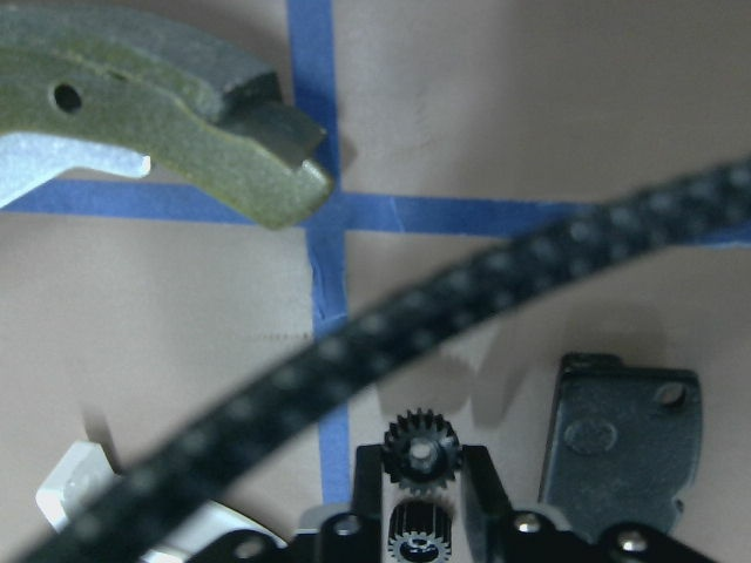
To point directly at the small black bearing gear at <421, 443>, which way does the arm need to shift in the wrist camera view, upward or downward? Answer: up
